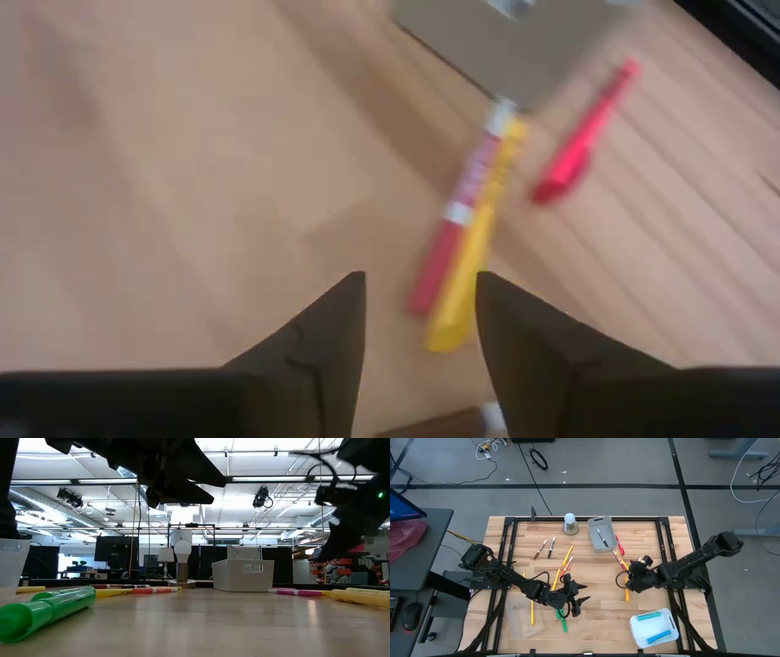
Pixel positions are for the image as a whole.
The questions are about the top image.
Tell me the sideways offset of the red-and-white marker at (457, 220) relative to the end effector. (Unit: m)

Right by 0.023 m

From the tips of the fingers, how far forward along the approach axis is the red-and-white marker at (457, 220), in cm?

8.2 cm

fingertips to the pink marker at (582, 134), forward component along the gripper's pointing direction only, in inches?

5.2 in

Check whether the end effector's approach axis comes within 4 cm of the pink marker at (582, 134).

No

